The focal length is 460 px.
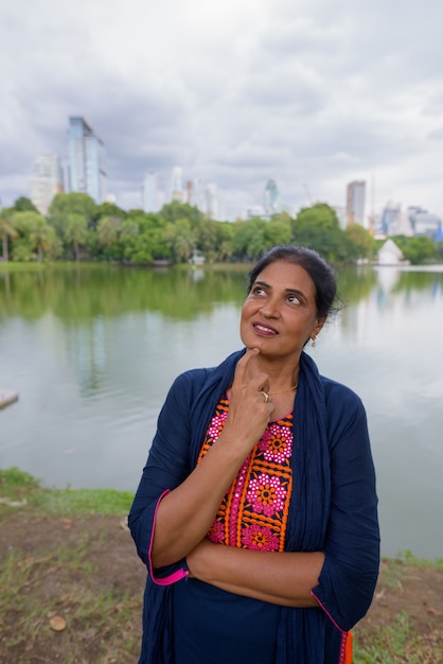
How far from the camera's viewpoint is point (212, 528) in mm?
1279

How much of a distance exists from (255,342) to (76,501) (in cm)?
330

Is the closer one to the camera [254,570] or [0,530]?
[254,570]

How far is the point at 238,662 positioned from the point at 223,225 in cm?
6128

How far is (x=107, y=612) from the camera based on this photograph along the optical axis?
246 cm

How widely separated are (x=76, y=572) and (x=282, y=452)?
216 cm

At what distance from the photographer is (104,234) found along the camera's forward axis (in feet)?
171

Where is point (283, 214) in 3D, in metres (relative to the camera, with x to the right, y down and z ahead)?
(8.91, -16.83, 65.75)

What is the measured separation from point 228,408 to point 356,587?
0.58 meters

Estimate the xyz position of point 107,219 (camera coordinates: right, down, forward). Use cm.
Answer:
(-1305, -1293, 5241)

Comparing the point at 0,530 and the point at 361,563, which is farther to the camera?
the point at 0,530

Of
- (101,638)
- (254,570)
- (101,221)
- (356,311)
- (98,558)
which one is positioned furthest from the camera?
(101,221)

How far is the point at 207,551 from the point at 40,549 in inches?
90.5

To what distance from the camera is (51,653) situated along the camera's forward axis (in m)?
2.15

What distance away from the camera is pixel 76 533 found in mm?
3316

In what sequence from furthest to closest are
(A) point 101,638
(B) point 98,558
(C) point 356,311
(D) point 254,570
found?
1. (C) point 356,311
2. (B) point 98,558
3. (A) point 101,638
4. (D) point 254,570

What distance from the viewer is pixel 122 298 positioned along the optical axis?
21688 millimetres

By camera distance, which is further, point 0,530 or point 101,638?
point 0,530

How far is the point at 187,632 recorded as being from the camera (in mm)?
1308

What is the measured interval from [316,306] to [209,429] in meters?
0.51

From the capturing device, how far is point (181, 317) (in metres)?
16.3

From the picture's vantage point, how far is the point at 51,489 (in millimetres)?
4398

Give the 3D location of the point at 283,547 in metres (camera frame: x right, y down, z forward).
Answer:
(0.17, 0.58, 1.24)
